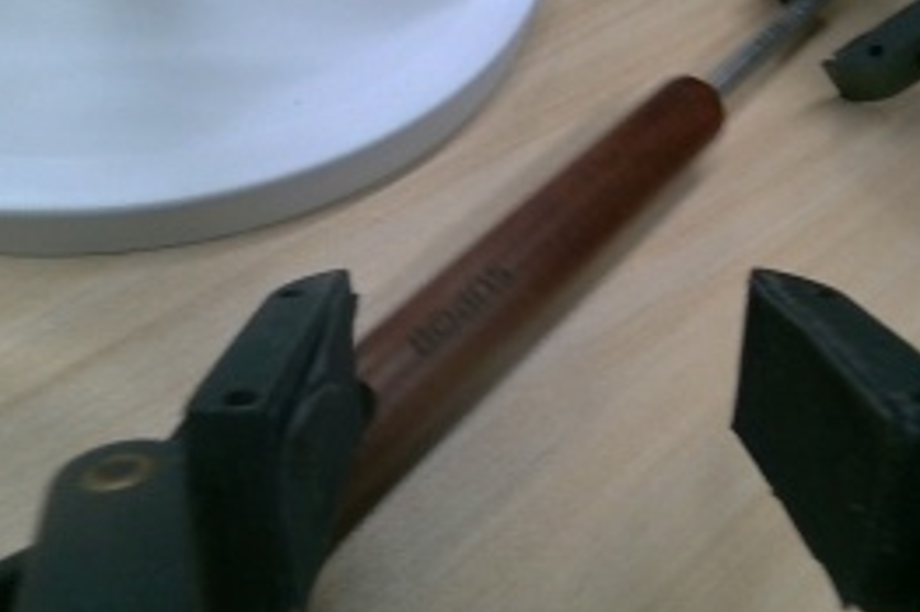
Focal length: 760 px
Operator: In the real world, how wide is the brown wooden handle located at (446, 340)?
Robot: Around 1.8 centimeters
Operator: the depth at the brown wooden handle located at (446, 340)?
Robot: Around 12.3 centimeters
